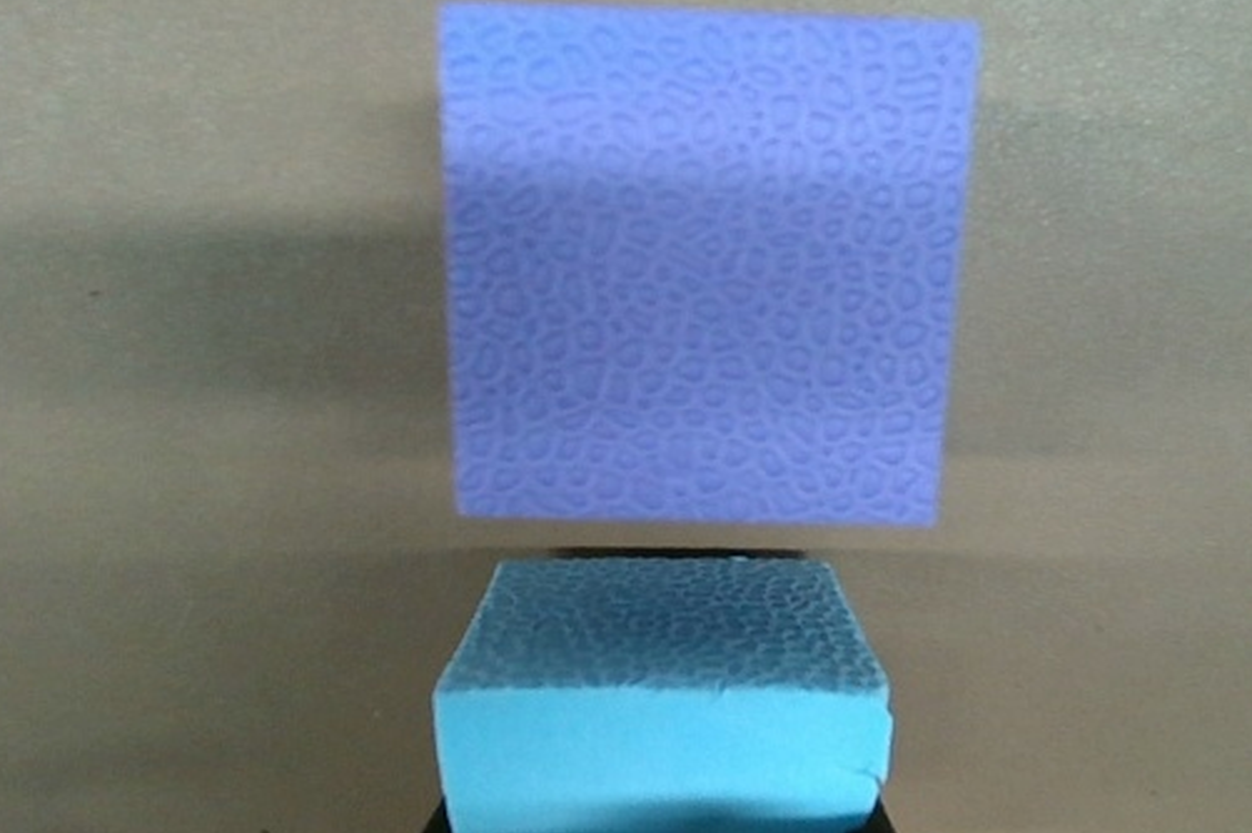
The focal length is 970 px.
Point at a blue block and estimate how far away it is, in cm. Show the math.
Position in the image: (667, 729)
Opposite edges: (447, 803), (874, 803)
Size in the image = 874 − 447 = 427 px
True size ≈ 5.5 cm
Depth = focal length × true size ÷ size in the image = 970 × 5.5 ÷ 427 = 12.5 cm
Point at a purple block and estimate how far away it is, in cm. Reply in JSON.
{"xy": [707, 205], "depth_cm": 11.7}
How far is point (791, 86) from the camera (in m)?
0.112
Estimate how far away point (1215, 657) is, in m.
0.192
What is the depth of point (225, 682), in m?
0.187
